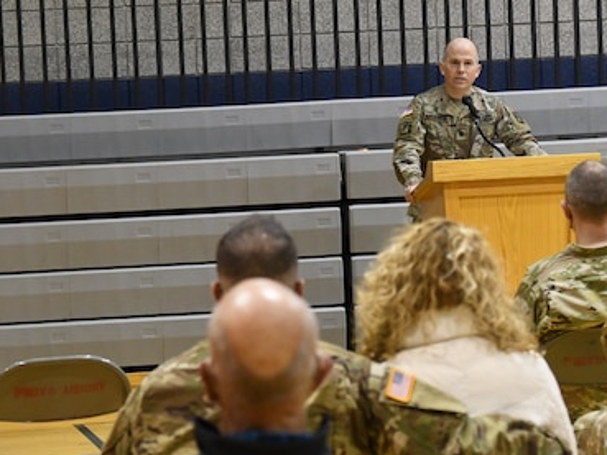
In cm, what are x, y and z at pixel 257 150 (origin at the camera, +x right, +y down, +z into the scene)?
(-29, -48, 2052)

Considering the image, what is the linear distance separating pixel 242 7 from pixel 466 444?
14522 millimetres

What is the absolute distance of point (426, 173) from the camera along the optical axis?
15513 millimetres

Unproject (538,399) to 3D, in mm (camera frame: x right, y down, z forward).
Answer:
(494, 363, 6890)

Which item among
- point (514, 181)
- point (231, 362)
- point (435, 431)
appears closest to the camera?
point (231, 362)

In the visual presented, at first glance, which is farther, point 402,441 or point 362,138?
point 362,138

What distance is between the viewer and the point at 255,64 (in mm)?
23210

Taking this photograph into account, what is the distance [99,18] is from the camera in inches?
900

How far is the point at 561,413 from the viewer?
699 cm

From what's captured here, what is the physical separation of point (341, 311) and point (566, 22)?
12.6 feet

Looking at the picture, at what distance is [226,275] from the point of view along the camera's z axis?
22.9 ft

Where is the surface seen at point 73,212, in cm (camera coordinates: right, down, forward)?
(-143, -9, 2025)

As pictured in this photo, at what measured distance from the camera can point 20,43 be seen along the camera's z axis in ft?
66.0

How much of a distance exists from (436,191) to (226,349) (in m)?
10.6

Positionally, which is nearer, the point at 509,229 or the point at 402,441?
the point at 402,441

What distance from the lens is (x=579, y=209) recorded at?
33.7 feet

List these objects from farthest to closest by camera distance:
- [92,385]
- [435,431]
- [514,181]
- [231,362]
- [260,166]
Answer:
[260,166] > [514,181] > [92,385] > [435,431] > [231,362]

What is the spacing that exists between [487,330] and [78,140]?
44.9 ft

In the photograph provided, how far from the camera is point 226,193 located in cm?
2032

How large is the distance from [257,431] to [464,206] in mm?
10444

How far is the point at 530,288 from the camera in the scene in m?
10.7

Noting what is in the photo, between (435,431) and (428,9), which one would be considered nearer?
(435,431)

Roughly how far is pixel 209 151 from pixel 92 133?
0.74 metres
